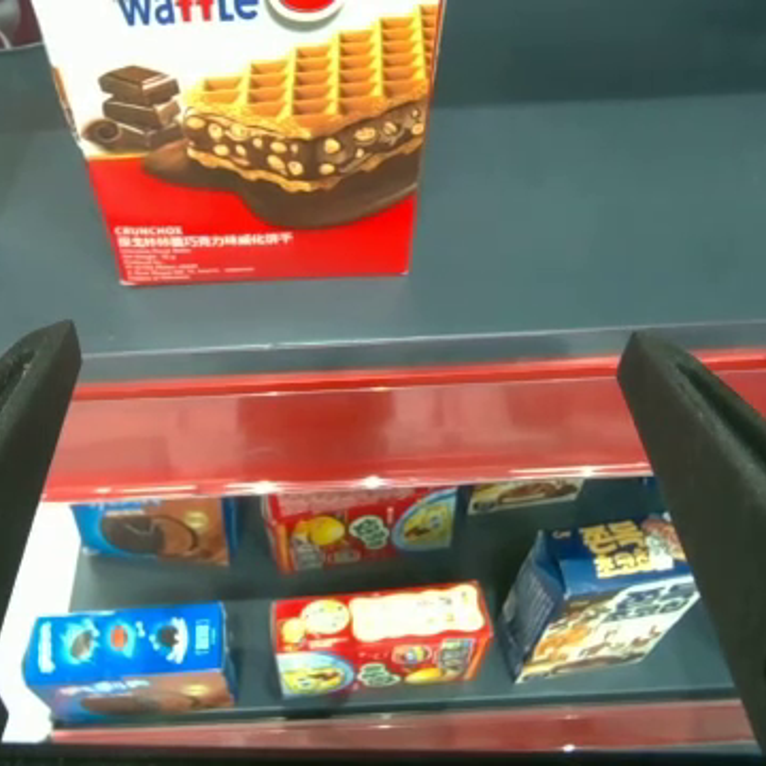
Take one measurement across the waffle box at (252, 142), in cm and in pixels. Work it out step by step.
Physical size ≈ 9.7 cm
Endpoints: (79, 142), (424, 142)
Apparent size = 424 - 79 = 345 px
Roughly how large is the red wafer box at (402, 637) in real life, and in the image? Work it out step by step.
Physical size ≈ 14.5 cm
Endpoints: (275, 650), (491, 629)
Apparent size = √((491 - 275)² + (650 - 629)²) = 217 px
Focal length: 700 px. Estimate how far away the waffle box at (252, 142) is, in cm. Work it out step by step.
Depth = focal length · physical size / apparent size = 700 · 9.7 / 345 = 19.7 cm
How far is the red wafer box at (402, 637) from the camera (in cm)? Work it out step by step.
Depth = focal length · physical size / apparent size = 700 · 14.5 / 217 = 46.8 cm
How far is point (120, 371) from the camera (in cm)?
21.3
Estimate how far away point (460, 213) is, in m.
0.247
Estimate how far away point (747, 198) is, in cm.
24.8
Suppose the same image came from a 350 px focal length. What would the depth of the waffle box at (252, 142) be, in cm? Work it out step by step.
Depth = focal length · physical size / apparent size = 350 · 9.7 / 345 = 9.8 cm
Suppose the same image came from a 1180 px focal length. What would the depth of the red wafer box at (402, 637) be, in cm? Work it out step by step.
Depth = focal length · physical size / apparent size = 1180 · 14.5 / 217 = 78.8 cm
